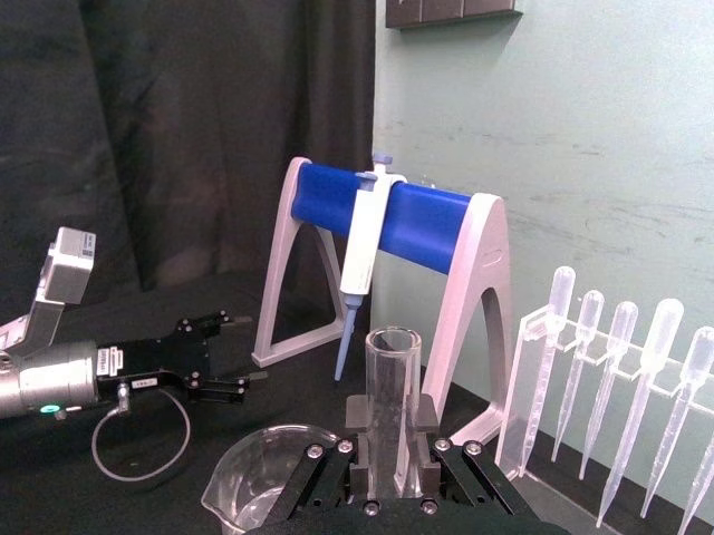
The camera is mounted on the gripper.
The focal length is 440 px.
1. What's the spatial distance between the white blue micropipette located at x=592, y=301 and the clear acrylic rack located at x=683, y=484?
59.1 centimeters.
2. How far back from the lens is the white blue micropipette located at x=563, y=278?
32.7 centimeters.
